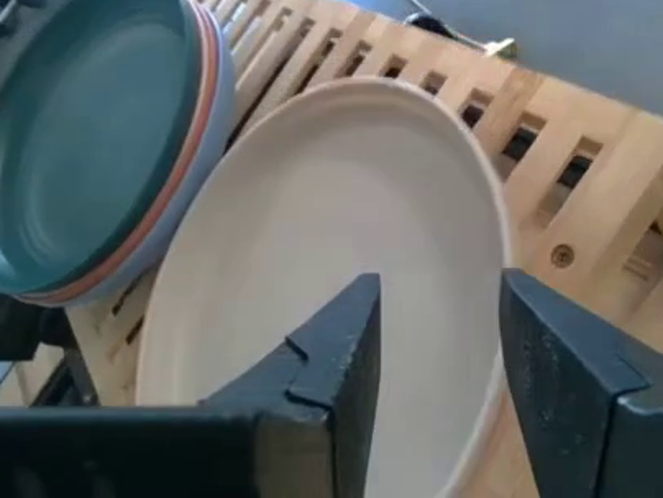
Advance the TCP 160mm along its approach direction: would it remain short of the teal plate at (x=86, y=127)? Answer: yes
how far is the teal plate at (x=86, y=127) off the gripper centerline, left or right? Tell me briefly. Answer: To be in line with the teal plate at (x=86, y=127), the fingertips should slide 0.199m left.
